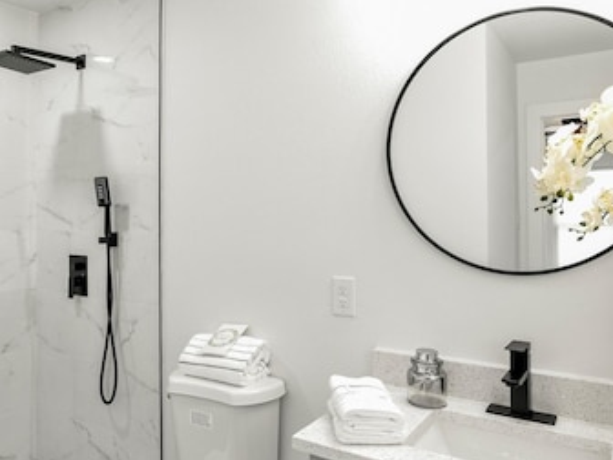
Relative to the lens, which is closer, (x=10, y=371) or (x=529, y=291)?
(x=529, y=291)

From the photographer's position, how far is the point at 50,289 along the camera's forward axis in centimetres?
271

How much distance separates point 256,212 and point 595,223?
3.65 feet

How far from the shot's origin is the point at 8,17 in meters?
2.67

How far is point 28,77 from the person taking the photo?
9.11ft

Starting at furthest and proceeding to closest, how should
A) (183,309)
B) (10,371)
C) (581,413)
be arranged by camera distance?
(10,371) → (183,309) → (581,413)

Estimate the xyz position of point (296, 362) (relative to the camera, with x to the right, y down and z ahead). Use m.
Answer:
(-0.04, 0.46, 1.95)

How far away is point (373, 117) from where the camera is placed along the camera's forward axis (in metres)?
1.81

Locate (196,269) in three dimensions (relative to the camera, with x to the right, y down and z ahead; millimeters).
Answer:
(-442, 156, 2186)

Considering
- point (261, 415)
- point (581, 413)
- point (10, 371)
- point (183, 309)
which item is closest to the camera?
point (581, 413)

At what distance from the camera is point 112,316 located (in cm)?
245

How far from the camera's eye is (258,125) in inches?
79.9

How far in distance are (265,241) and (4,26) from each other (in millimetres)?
1806

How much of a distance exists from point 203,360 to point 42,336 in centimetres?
130

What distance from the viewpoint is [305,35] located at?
1936mm

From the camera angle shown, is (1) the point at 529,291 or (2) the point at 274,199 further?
(2) the point at 274,199

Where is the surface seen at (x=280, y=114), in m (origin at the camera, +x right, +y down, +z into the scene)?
(-0.10, -0.41, 1.98)

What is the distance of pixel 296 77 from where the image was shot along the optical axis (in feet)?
6.40

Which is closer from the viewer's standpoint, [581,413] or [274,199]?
[581,413]

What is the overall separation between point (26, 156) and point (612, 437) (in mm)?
2694

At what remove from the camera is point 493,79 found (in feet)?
5.31

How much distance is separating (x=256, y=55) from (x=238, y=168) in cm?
41

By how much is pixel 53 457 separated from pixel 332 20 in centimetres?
241
